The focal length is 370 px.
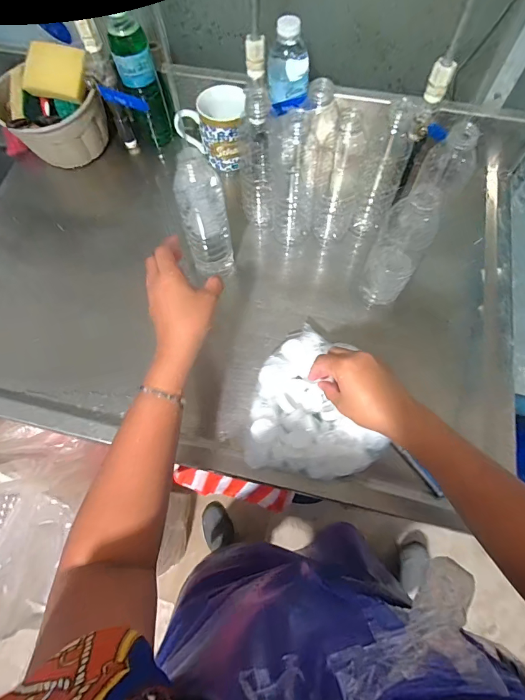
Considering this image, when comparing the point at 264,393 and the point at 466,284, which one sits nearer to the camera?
the point at 264,393

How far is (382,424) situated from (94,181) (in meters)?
0.72

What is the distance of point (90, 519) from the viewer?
0.32m

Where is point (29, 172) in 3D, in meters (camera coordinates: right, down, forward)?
(-0.456, -0.347, 0.727)

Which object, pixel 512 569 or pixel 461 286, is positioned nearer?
pixel 512 569

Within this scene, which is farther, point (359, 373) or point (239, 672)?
point (359, 373)

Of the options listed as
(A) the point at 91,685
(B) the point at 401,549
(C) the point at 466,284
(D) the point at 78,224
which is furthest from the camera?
(B) the point at 401,549

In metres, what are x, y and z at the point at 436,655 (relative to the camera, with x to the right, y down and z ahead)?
(0.097, 0.170, 0.207)

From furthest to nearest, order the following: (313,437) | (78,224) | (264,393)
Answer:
(78,224) > (264,393) > (313,437)

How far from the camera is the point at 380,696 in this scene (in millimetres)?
185

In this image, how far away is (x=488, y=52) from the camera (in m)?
0.56

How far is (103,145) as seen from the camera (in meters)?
0.69

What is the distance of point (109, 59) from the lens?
56.9 centimetres

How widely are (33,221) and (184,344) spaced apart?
0.62 m

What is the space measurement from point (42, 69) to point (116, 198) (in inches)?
8.99

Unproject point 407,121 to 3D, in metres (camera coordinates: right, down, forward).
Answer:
(0.211, -0.332, 0.541)

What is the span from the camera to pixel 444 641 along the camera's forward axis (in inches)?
8.49

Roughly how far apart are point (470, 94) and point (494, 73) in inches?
1.82

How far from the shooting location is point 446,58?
1.548 ft

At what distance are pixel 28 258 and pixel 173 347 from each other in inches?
24.30

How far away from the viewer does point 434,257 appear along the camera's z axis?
0.68 meters

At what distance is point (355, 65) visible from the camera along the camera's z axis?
0.63m

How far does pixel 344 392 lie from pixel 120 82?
60.2cm
